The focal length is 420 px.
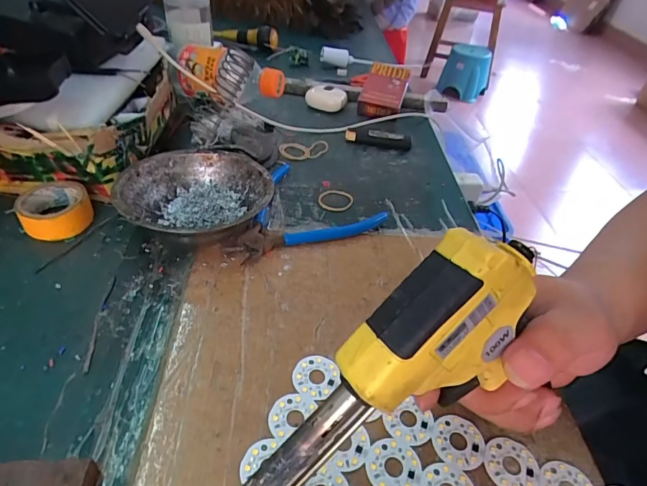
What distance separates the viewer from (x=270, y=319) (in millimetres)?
304

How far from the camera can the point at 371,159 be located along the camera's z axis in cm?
48.9

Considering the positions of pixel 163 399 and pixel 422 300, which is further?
pixel 163 399

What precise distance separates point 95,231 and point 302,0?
715mm

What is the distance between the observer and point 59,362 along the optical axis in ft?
0.883

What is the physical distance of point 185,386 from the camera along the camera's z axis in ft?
0.857

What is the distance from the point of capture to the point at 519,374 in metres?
0.184

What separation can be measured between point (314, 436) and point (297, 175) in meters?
0.318

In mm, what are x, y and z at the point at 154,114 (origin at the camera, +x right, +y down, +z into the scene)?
(-166, -126, 413)

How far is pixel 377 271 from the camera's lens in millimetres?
349

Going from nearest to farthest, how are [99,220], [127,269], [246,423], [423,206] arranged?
[246,423]
[127,269]
[99,220]
[423,206]

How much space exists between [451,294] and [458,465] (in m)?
0.133

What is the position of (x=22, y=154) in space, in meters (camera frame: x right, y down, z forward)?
(-0.254, -0.075, 0.355)

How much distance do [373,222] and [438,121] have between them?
0.290 metres

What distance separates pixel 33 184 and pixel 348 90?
0.408 metres

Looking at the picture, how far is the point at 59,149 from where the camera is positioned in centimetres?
35.2

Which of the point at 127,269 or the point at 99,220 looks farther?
the point at 99,220

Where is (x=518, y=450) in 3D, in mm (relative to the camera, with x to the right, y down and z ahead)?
(115, 122, 248)

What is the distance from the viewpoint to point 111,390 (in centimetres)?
25.9

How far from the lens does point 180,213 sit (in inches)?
14.82

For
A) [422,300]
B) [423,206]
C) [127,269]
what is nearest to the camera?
[422,300]

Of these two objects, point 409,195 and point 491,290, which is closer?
point 491,290

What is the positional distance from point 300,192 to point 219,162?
0.085 meters
